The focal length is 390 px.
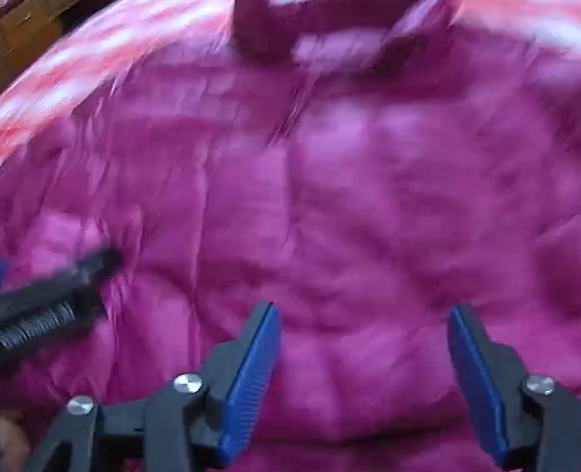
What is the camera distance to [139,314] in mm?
168

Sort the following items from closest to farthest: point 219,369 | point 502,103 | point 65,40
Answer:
point 219,369 < point 502,103 < point 65,40

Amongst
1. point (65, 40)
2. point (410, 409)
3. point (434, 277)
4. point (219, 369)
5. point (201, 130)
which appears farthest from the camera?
point (65, 40)

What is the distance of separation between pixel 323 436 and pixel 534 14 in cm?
45.4

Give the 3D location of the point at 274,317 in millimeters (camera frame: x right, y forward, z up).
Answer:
(-5, 117, -25)

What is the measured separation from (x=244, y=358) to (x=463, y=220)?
0.11 m

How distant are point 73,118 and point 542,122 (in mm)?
348

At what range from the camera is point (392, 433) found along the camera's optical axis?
0.371 ft

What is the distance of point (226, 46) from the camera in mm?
320

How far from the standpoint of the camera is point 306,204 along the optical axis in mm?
180

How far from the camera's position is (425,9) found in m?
0.21

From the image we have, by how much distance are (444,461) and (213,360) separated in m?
0.08

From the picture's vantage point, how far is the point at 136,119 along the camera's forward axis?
26.2cm

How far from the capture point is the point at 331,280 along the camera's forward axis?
5.92 inches

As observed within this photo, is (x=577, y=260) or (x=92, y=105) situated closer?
(x=577, y=260)

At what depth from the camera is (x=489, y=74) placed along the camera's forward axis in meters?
0.20

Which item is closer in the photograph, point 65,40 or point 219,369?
point 219,369

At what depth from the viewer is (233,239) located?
0.592 ft

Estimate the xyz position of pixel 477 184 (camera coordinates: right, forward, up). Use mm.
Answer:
(81, 154, 22)

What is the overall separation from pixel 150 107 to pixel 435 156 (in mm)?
212

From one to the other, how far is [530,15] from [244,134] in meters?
0.35

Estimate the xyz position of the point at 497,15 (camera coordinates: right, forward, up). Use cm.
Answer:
(21.3, 31.9, 23.8)

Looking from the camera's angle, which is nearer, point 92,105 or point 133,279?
point 133,279
